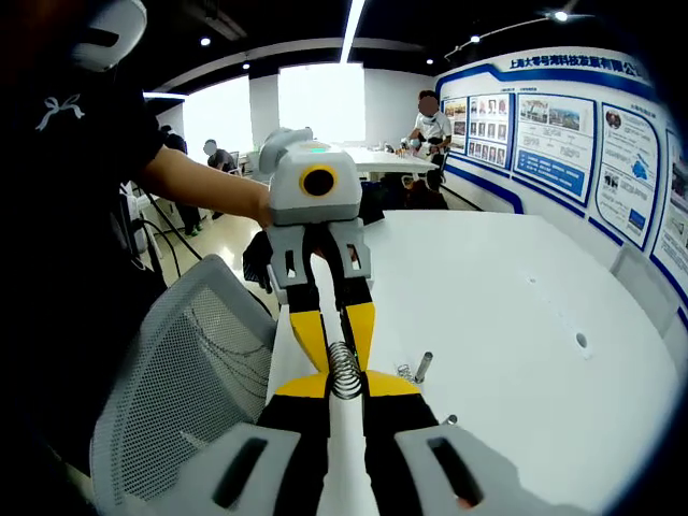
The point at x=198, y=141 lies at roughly 3.5 meters from the camera.
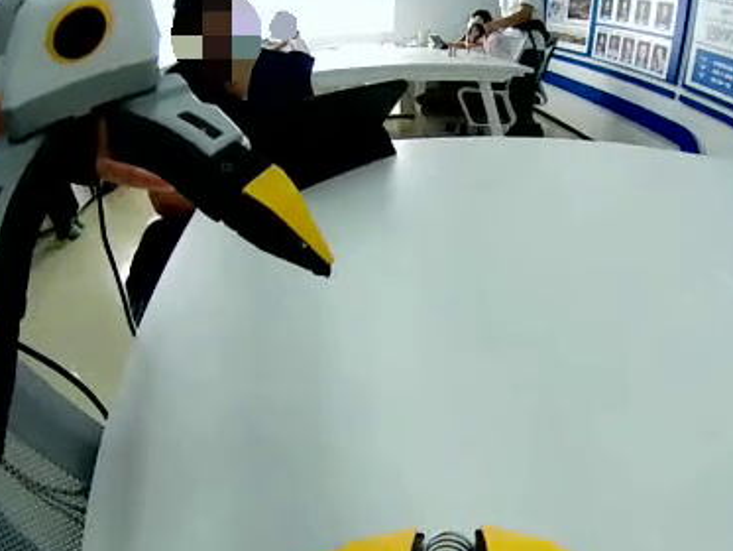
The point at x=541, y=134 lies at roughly 2.5 meters from the camera.
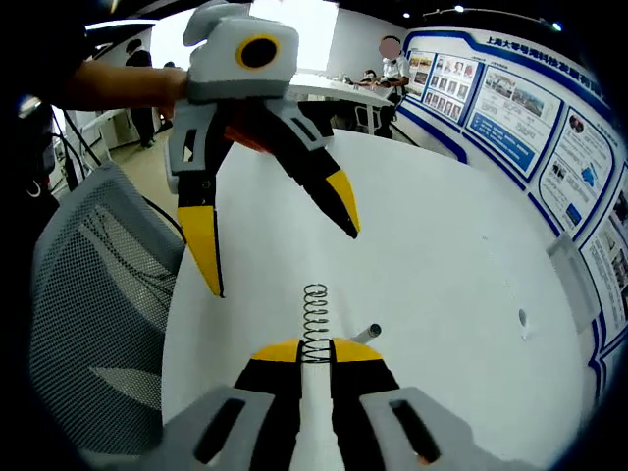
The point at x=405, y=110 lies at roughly 3.1 meters from the camera.
